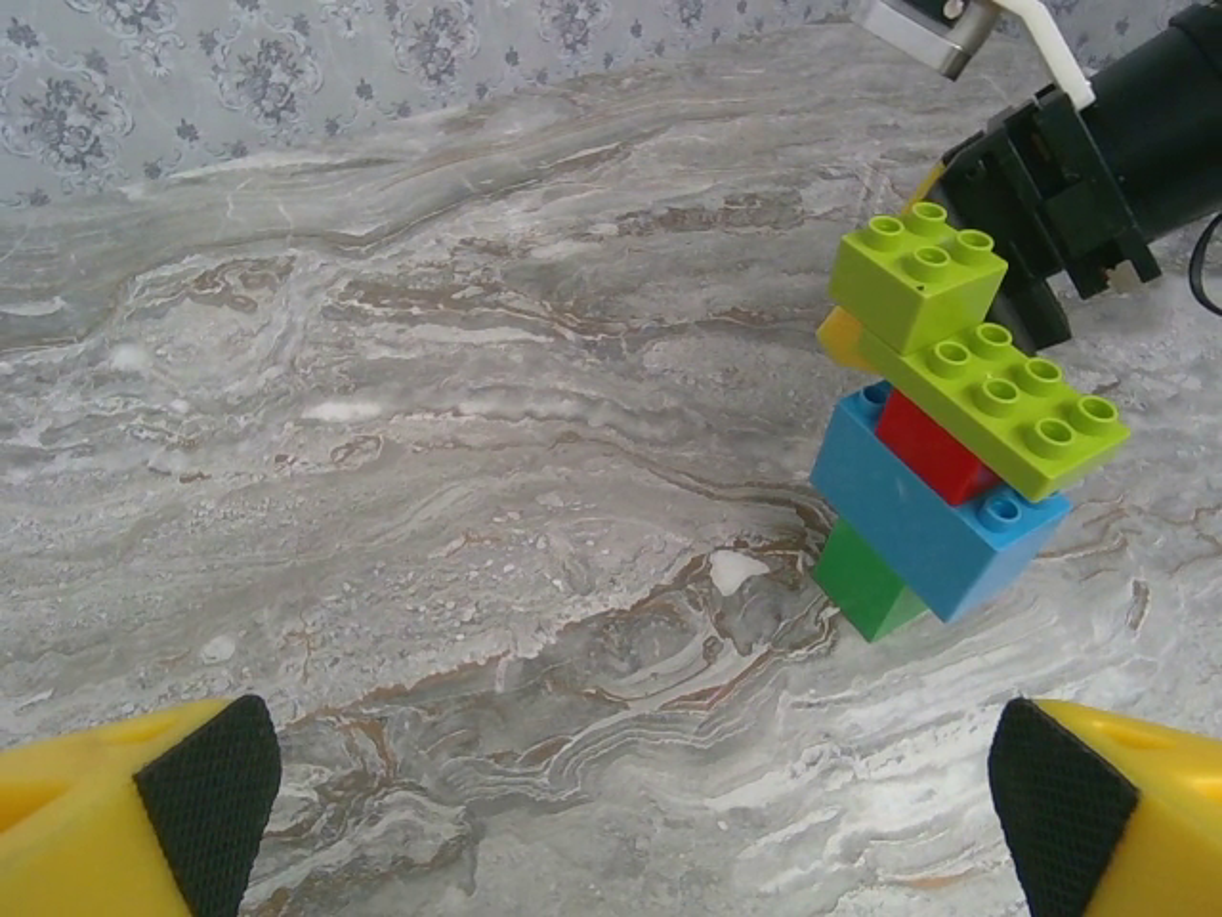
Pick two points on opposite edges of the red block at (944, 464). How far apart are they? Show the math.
Actual size ≈ 3.3 cm
Edge pixels: (884, 411), (977, 493)
Apparent size = √((977 - 884)² + (493 - 411)²) = 124 px
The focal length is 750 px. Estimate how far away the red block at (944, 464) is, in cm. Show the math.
Depth = focal length · actual size / apparent size = 750 · 3.3 / 124 = 20.0 cm
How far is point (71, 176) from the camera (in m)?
0.44
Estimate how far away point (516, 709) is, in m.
0.24
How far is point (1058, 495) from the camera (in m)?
0.20
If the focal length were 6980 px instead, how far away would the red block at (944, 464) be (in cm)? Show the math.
Depth = focal length · actual size / apparent size = 6980 · 3.3 / 124 = 185.8 cm
